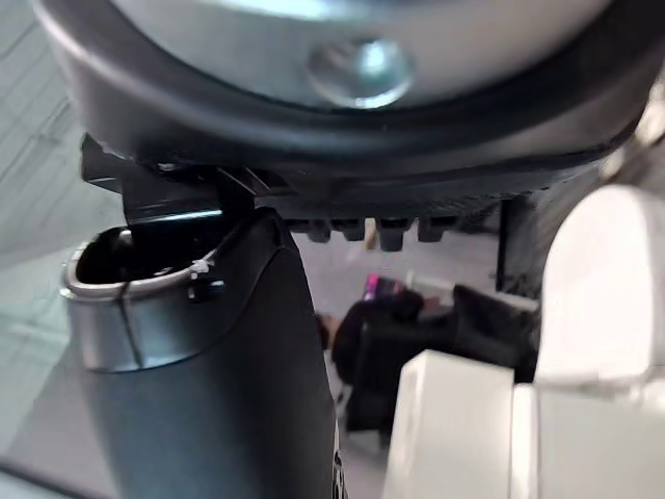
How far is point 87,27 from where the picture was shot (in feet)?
0.14

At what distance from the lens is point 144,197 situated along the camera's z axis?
0.210 ft

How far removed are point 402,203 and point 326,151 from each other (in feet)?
0.10

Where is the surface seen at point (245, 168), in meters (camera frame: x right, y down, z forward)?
(-0.018, -0.017, 0.062)

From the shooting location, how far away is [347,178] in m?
0.06

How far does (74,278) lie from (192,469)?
45mm

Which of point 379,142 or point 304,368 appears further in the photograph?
point 304,368

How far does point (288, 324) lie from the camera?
0.07 meters

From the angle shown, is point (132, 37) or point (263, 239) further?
point (263, 239)

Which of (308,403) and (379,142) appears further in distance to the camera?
(308,403)

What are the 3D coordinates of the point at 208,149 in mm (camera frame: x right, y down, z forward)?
(-23, -18, 55)

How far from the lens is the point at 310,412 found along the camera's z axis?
0.08m

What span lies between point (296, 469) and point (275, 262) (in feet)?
0.17

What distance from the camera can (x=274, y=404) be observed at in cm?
6.9

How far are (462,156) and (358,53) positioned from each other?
0.03 metres

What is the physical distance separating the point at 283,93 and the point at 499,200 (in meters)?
0.06

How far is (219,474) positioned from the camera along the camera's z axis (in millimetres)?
66

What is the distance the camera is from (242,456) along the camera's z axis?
0.216 ft

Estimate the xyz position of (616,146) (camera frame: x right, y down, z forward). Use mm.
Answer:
(54, -21, 61)

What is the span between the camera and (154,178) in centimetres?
6.3
